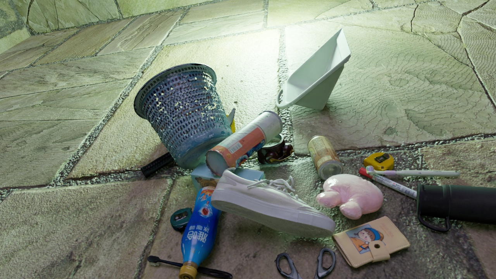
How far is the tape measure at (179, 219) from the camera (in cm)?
78.7
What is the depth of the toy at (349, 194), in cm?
70.9
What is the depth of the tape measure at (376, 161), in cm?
81.7
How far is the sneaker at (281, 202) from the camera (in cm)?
69.5
